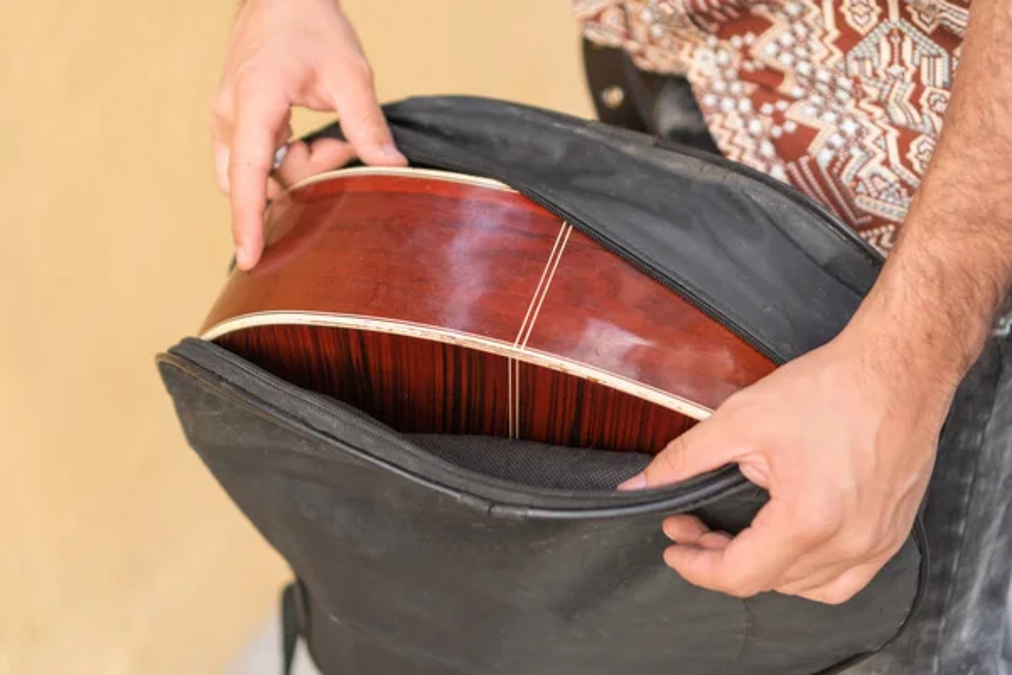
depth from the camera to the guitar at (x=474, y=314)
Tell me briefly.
Looks like 903 mm.
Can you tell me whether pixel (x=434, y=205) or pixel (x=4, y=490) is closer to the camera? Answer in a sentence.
I'd say pixel (x=434, y=205).
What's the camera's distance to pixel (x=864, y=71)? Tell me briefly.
Depth: 951 mm.
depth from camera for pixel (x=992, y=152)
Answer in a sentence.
That's 798 mm.
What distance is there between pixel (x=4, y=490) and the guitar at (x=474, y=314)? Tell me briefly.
557 mm
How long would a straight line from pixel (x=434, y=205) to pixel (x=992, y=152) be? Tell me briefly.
Around 319 mm, point to point.
